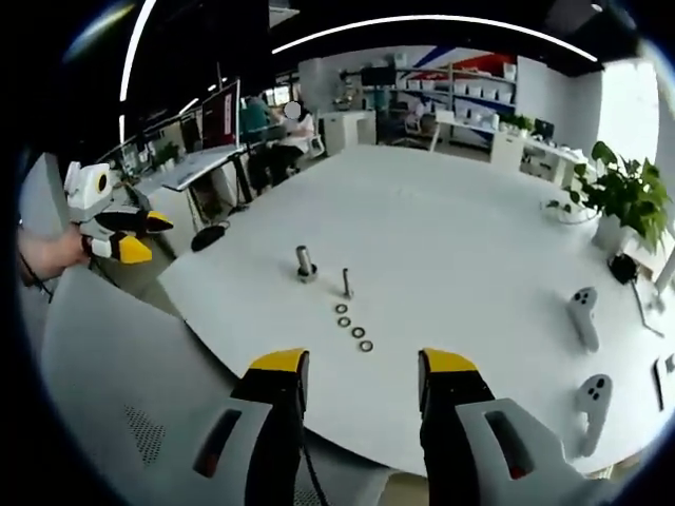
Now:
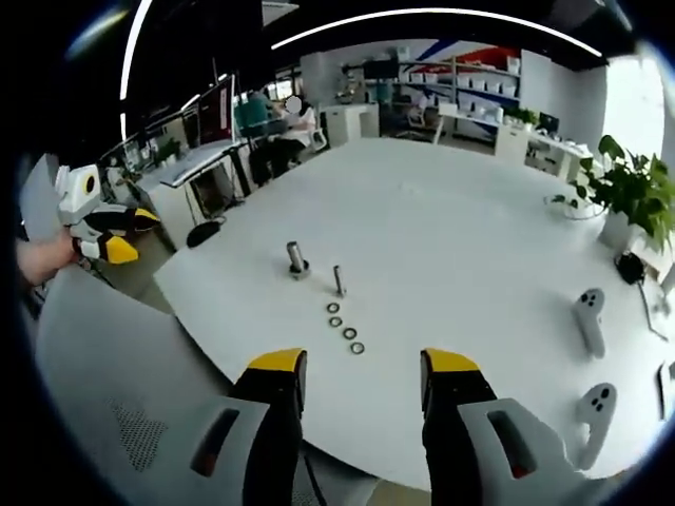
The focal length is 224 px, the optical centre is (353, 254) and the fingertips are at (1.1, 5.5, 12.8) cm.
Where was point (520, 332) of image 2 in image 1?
[517, 330]
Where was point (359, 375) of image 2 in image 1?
[366, 372]
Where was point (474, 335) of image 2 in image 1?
[473, 333]
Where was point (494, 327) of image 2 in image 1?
[492, 325]
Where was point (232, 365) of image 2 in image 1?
[241, 364]
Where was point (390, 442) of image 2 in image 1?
[396, 435]
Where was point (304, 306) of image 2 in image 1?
[311, 307]
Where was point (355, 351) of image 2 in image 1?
[364, 348]
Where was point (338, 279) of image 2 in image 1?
[346, 282]
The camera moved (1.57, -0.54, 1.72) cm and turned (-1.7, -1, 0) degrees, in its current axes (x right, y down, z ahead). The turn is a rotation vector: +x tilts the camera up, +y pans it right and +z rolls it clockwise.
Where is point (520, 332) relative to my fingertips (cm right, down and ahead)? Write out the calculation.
Same point in image 1: (517, 330)
Lens distortion: too large to triangulate
Depth ~ 24.5 cm
Right of the camera ~ 24.4 cm
Down from the camera ~ 11.4 cm
From the fingertips = (right, down, depth) - fingertips = (24.4, 11.4, 24.5) - (1.1, 5.5, 12.8) = (23.3, 5.9, 11.7) cm
Between the fingers? no
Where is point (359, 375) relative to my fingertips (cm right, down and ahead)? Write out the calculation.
Same point in image 1: (366, 372)
Lens distortion: too large to triangulate
Depth ~ 24.0 cm
Right of the camera ~ 0.7 cm
Down from the camera ~ 14.5 cm
From the fingertips = (right, down, depth) - fingertips = (0.7, 14.5, 24.0) - (1.1, 5.5, 12.8) = (-0.4, 9.0, 11.2) cm
Between the fingers? no
